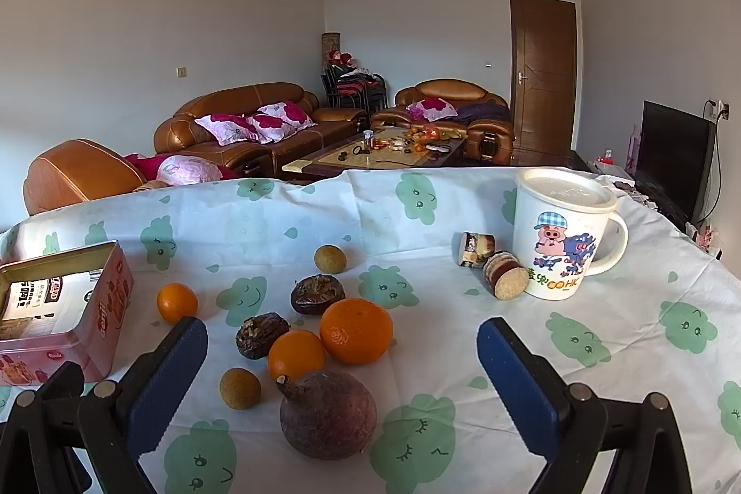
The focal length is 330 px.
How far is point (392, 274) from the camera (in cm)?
30.0
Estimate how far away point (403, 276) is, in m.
0.297
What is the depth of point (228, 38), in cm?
284.2
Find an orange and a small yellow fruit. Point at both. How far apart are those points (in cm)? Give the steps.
Orange: pixel (356, 330), depth ~ 19.6 cm
Small yellow fruit: pixel (240, 386), depth ~ 17.3 cm
Gap in the image plane ~ 7.6 cm
Depth gap = 19.6 - 17.3 = 2.3 cm
Total distance = sqrt(gap in the image plane**2 + depth gap**2) = sqrt(7.6**2 + 2.3**2) = 7.9 cm
